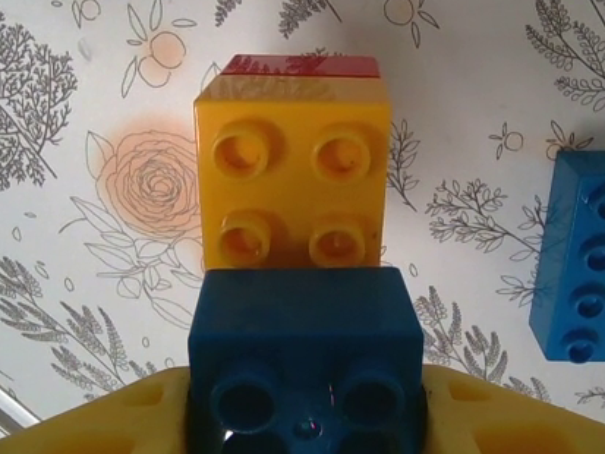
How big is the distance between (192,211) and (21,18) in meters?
0.077

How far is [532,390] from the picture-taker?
21.3 centimetres

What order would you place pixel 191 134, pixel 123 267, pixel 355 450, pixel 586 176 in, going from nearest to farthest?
pixel 355 450
pixel 586 176
pixel 191 134
pixel 123 267

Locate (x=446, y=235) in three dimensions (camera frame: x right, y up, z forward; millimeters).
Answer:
(46, -2, 185)

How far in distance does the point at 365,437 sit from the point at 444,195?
0.110 meters

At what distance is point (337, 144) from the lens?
3.59 inches

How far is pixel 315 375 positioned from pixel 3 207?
0.153 m

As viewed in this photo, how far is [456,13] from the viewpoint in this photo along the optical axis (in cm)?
15.3

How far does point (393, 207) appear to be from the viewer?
182 millimetres

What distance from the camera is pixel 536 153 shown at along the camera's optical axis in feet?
0.559

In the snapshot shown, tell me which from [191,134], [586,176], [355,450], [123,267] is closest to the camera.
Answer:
[355,450]

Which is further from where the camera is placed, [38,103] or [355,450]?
[38,103]

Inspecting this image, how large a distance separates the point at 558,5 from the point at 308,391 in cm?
12.8

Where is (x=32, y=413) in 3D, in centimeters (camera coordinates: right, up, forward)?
(-10.9, -7.5, 23.5)

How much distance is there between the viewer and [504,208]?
7.08 inches

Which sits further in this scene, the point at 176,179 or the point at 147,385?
the point at 176,179

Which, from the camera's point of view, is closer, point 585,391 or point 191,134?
point 191,134

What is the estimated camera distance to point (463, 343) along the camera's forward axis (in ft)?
0.672

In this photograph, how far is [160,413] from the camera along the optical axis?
0.077 metres

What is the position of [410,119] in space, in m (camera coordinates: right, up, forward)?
(0.032, 0.032, 0.168)

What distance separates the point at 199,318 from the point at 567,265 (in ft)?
0.409

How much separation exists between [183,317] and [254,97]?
13.1cm

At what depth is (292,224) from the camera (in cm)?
9.7
